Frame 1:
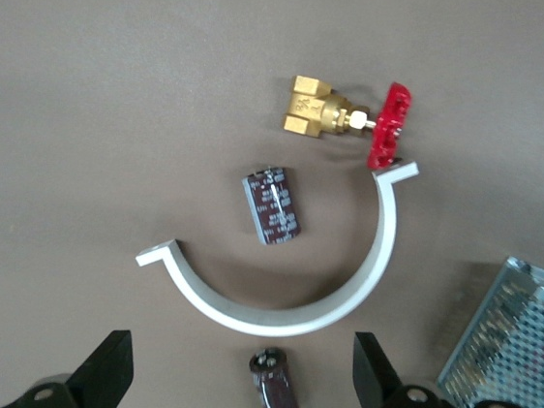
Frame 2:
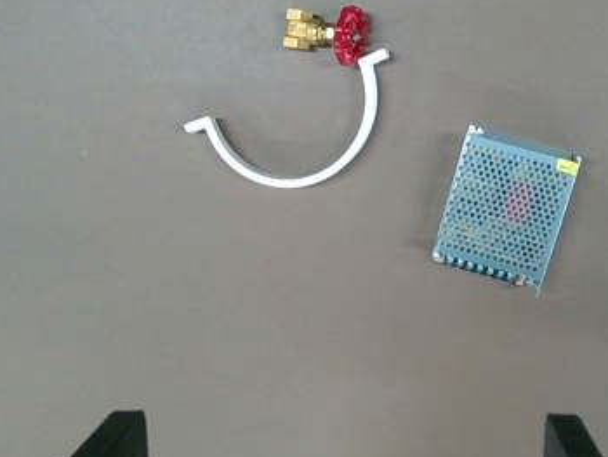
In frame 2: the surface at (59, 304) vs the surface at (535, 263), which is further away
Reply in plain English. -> Looks like the surface at (59, 304).
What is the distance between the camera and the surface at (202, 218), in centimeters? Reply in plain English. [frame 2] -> Roughly 67.1 centimetres.
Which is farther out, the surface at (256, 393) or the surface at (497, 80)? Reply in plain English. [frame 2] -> Farther: the surface at (256, 393)
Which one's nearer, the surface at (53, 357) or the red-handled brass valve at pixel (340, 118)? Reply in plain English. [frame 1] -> The red-handled brass valve at pixel (340, 118) is closer.
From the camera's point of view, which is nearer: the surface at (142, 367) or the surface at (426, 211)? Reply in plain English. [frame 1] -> The surface at (426, 211) is in front.
